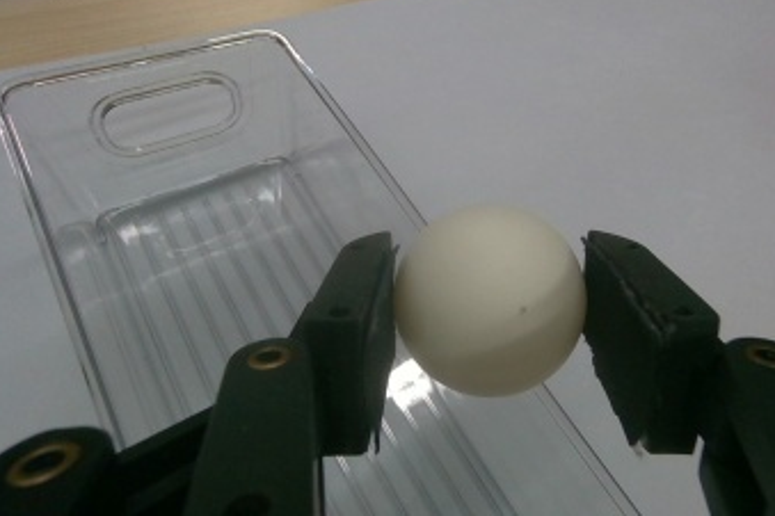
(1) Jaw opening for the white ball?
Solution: 3.5 cm.
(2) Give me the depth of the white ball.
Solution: 8.5 cm.
